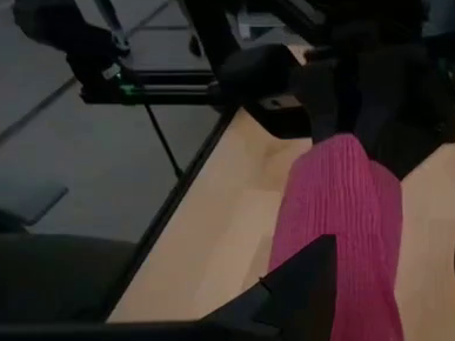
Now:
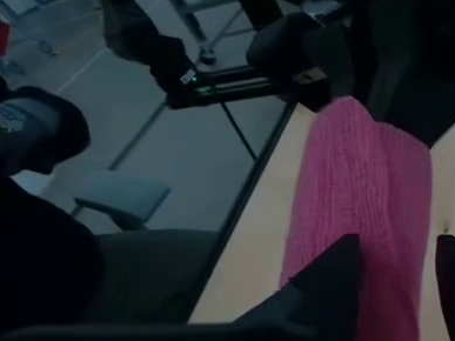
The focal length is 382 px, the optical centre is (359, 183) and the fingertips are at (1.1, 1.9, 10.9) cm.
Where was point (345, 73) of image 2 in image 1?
[329, 111]
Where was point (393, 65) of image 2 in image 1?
[377, 111]
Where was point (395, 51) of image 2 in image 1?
[381, 100]
